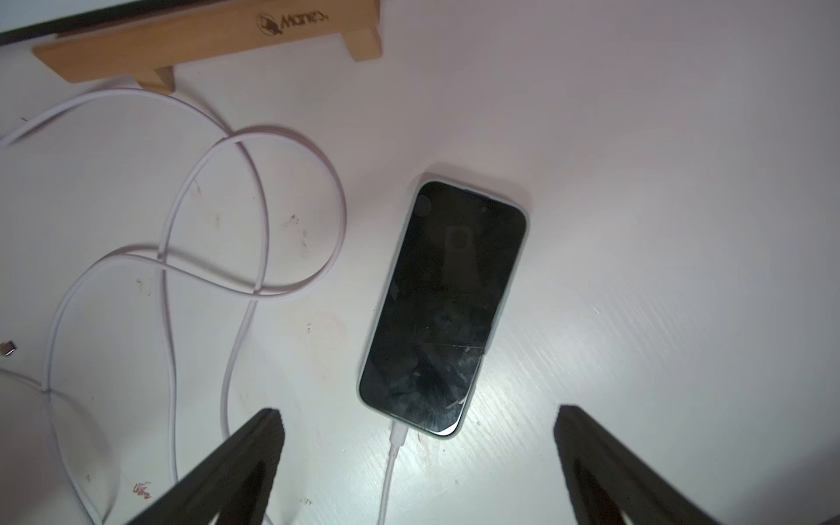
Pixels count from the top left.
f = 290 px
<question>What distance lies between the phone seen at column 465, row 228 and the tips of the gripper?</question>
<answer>approx 4.6 in</answer>
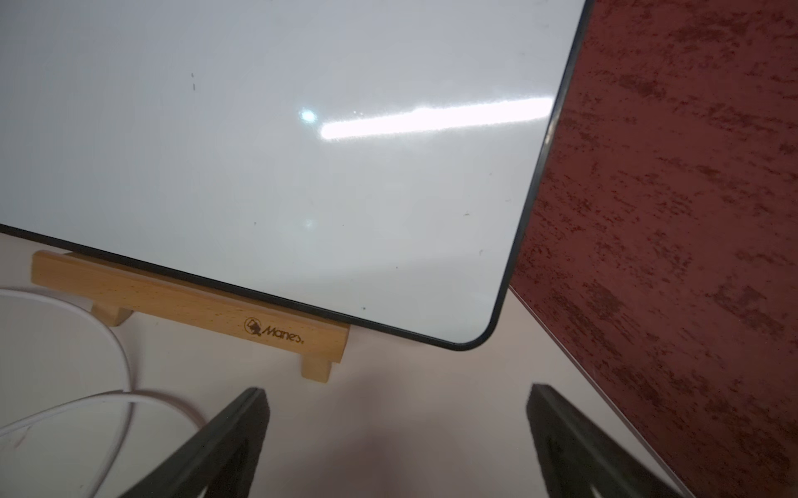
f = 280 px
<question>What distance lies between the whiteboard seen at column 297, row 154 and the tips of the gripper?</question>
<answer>approx 5.7 in</answer>
